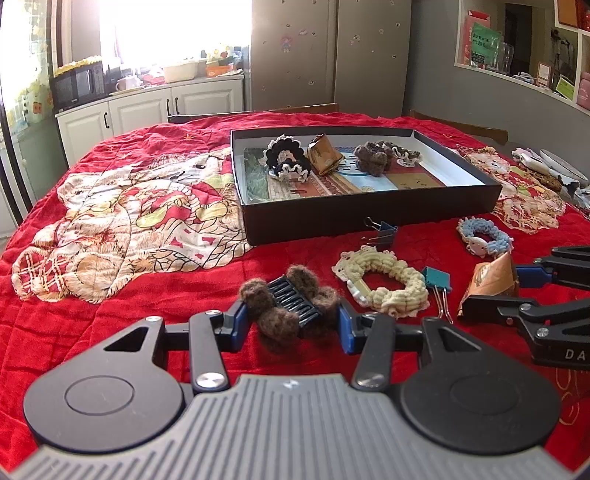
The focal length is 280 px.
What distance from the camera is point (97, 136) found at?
1.43m

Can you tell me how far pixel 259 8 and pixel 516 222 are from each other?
135.4cm

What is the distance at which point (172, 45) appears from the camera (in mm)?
1569

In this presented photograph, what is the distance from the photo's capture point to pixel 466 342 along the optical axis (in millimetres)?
73

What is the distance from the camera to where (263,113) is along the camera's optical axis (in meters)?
0.57

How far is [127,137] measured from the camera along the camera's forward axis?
487 millimetres

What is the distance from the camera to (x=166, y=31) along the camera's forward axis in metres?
1.49

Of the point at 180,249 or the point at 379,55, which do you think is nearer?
the point at 180,249

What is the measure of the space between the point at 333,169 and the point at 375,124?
1.009 feet

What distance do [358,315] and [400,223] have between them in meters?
0.17

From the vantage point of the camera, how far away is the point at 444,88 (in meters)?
1.15

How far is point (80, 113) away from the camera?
1.29m

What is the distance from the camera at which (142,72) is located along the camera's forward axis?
1481mm

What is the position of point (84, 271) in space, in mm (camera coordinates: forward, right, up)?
(191, -184, -33)

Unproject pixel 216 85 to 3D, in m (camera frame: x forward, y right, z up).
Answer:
(1.477, -0.468, 0.924)

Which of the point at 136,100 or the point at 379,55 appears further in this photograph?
the point at 136,100

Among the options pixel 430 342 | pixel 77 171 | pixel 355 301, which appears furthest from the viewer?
pixel 77 171

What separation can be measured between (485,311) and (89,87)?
205.1cm

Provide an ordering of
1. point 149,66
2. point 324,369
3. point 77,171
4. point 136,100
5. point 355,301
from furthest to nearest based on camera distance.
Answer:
point 149,66, point 136,100, point 77,171, point 355,301, point 324,369

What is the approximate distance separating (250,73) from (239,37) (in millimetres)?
819

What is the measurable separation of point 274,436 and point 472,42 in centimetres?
151.4

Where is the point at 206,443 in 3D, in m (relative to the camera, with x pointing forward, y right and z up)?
(0.039, -0.016, -0.039)

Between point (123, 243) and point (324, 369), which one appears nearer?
point (324, 369)
